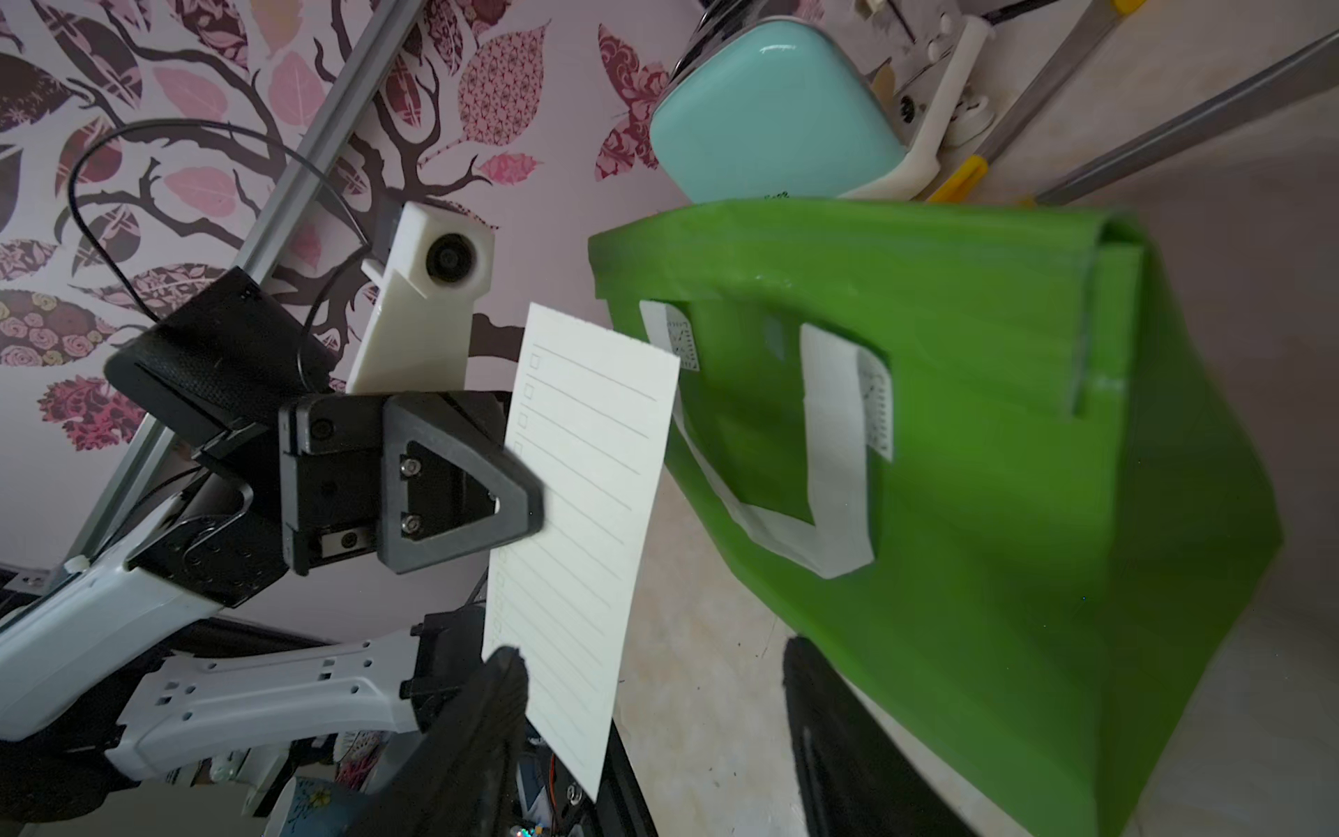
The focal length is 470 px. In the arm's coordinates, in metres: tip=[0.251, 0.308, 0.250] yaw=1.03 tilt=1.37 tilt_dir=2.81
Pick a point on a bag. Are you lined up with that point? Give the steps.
Bag: pixel (1062, 521)
Where the gripper would land, going straight down: (996, 808)
Gap right in the image ≈ 0.073 m
Gap up in the image ≈ 0.023 m
Image right, in the arm's axes = (cos(yaw), sin(yaw)) = (cos(1.03), sin(1.03)) = (0.515, 0.857)
Image up, in the arm's axes = (-sin(yaw), cos(yaw)) = (-0.857, 0.515)
Move = gap right × image right + gap up × image up = 0.073 × (0.515, 0.857) + 0.023 × (-0.857, 0.515) = (0.018, 0.074) m
Goal = tip + move = (0.251, 0.308) + (0.018, 0.074) = (0.269, 0.382) m
Distance to move = √(0.018² + 0.074²) = 0.076 m
Lined up (within 0.02 m)? 0.076 ≥ 0.02, so no
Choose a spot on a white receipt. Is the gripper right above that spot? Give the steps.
White receipt: pixel (593, 396)
Where the gripper would land, going straight down: (996, 808)
Gap right in the image ≈ -0.012 m
Gap up in the image ≈ 0.074 m
Image right, in the arm's axes = (cos(yaw), sin(yaw)) = (cos(1.03), sin(1.03)) = (0.515, 0.857)
Image up, in the arm's axes = (-sin(yaw), cos(yaw)) = (-0.857, 0.515)
Move = gap right × image right + gap up × image up = -0.012 × (0.515, 0.857) + 0.074 × (-0.857, 0.515) = (-0.070, 0.028) m
Goal = tip + move = (0.251, 0.308) + (-0.070, 0.028) = (0.181, 0.336) m
Distance to move = √((-0.070)² + 0.028²) = 0.075 m
Lined up (within 0.02 m)? 0.075 ≥ 0.02, so no
